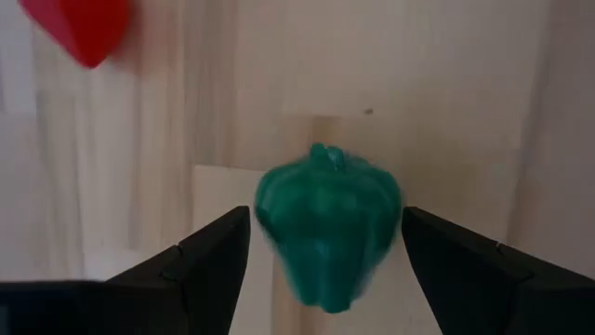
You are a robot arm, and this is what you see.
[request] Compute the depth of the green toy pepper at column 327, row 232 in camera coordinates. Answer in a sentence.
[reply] Seen from the camera, the green toy pepper at column 327, row 232 lies at a depth of 90 mm.
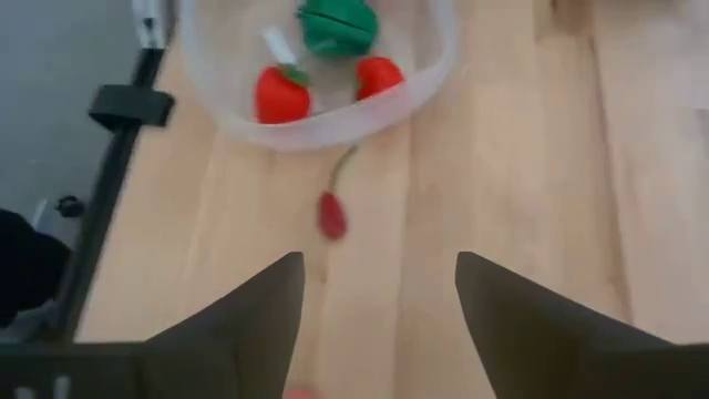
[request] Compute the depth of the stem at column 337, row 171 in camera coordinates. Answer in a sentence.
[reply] Seen from the camera, the stem at column 337, row 171 lies at a depth of 243 mm.
